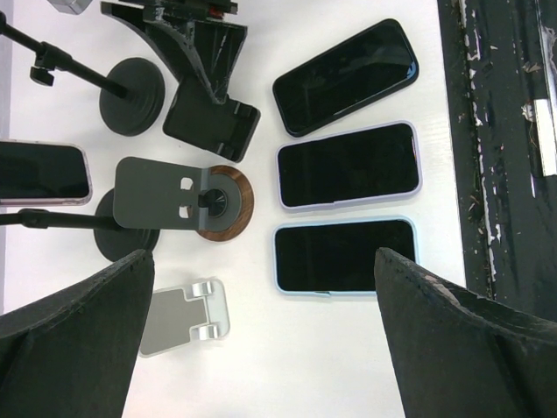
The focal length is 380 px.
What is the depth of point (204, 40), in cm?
33.7
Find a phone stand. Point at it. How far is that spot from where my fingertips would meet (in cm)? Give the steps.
Where the fingertips would meet: at (262, 256), depth ~ 14.9 cm
Phone stand: at (188, 310), depth ~ 42.9 cm
Ahead = object depth - fingertip depth = 42.9 - 14.9 = 28.0 cm
Right of the fingertips ~ -8.8 cm
Down from the fingertips ~ 9.7 cm
Straight-line distance = sqrt(ahead**2 + right**2 + down**2) = sqrt(28.0**2 + (-8.8)**2 + 9.7**2) = 30.9 cm
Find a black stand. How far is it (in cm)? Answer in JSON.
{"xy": [131, 97], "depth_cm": 52.6}
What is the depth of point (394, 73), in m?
0.384
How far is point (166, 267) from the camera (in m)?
0.495
